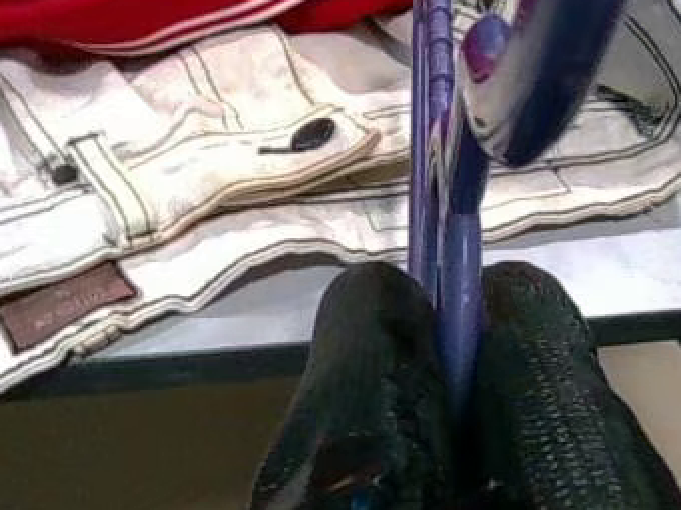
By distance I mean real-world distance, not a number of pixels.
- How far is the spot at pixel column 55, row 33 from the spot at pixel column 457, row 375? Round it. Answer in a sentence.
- The direct distance between the spot at pixel column 55, row 33 and the spot at pixel column 457, row 375 works out to 25 cm.
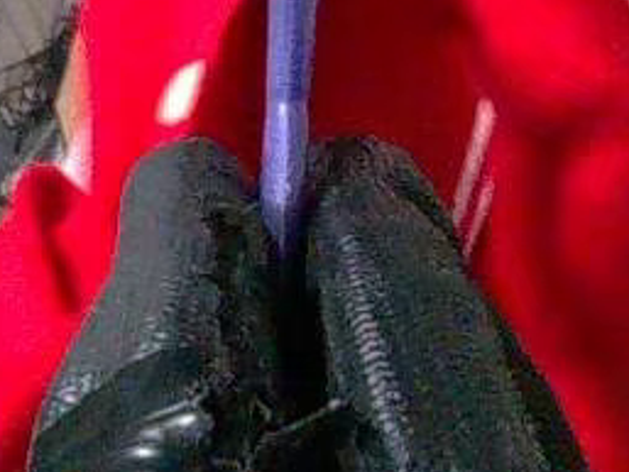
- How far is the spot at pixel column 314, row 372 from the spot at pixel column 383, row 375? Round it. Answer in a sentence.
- The direct distance between the spot at pixel column 314, row 372 and the spot at pixel column 383, row 375 works out to 1 cm.
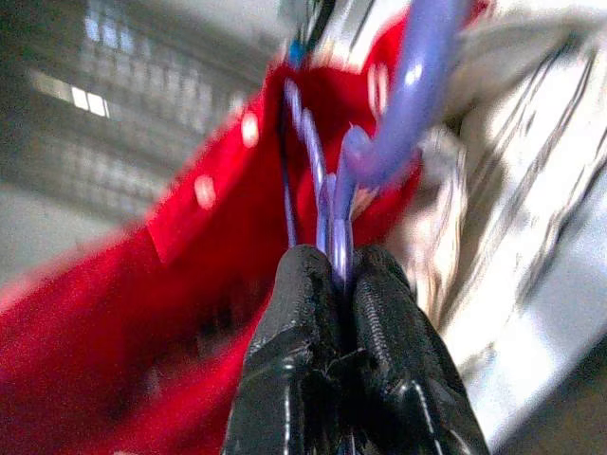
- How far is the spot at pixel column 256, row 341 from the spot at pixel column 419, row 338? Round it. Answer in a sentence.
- The direct distance between the spot at pixel column 256, row 341 and the spot at pixel column 419, row 338 works out to 3 cm.
